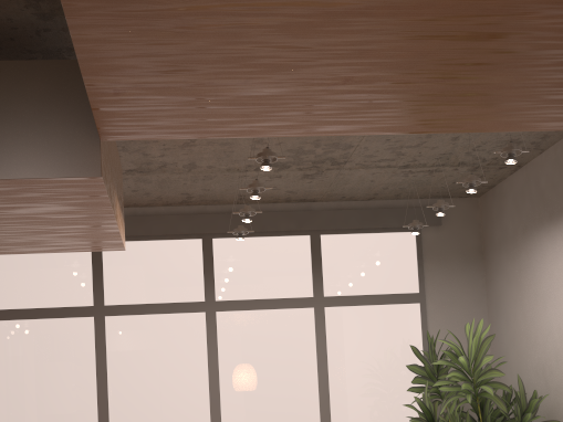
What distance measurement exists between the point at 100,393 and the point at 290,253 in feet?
7.19

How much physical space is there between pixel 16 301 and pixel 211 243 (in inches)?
73.3

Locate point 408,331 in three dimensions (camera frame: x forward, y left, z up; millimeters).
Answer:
(9179, -1204, -1144)

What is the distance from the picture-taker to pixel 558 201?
762cm

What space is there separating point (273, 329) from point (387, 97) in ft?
16.5

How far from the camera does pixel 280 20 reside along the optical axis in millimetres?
3420

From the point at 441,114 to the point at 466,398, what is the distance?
3368 millimetres

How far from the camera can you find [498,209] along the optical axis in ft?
29.5

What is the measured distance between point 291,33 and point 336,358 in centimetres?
588

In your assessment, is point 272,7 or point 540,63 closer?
point 272,7

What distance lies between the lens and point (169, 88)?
405cm

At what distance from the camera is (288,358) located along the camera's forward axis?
355 inches

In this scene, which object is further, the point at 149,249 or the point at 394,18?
the point at 149,249

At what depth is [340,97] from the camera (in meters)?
4.28

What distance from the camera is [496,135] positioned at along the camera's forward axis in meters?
7.33

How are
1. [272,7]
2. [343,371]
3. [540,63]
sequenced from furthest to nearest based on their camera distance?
[343,371], [540,63], [272,7]

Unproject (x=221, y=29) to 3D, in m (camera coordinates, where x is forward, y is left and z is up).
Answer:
(3.47, 0.21, 0.62)

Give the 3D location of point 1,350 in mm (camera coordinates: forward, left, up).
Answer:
(8748, 2534, -1262)

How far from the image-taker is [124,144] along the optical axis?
7038 millimetres

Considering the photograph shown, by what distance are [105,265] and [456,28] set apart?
236 inches

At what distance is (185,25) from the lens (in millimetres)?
3421

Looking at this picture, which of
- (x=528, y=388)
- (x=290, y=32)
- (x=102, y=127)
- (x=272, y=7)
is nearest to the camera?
(x=272, y=7)

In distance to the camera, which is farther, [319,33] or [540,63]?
[540,63]
